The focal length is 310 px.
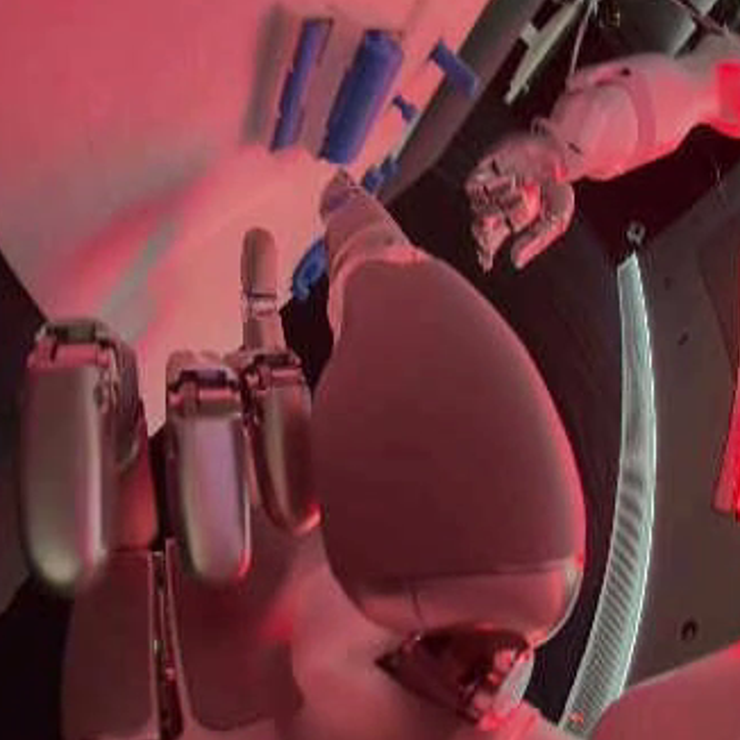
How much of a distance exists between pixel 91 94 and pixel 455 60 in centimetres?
24.7

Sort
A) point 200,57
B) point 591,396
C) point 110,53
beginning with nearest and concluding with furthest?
point 110,53 < point 200,57 < point 591,396

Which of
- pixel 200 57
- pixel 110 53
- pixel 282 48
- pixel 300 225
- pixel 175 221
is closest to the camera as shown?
pixel 110 53

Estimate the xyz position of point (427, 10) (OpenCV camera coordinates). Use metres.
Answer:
(0.050, -0.198, 0.154)

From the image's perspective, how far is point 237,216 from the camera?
0.523ft

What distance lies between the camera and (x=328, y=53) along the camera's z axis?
10.3cm

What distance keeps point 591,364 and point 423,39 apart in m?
2.048

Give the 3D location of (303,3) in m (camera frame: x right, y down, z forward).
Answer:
(-0.022, -0.118, 0.085)

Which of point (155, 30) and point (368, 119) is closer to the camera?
point (155, 30)

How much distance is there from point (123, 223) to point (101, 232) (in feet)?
0.034

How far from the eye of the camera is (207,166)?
0.111 metres

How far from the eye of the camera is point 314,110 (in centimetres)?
12.7

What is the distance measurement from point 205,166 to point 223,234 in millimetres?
53

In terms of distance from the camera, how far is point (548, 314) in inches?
59.17

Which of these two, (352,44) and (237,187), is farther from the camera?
(237,187)

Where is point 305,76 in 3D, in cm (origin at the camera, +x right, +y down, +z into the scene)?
(-2.5, -10.0, 10.4)

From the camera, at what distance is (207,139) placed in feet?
0.328

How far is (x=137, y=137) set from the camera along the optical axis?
70mm

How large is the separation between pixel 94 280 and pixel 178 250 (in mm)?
49

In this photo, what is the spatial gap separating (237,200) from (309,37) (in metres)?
0.085

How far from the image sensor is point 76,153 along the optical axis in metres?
0.053

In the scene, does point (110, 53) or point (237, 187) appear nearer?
point (110, 53)

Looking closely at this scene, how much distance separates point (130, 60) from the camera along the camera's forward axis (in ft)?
0.164
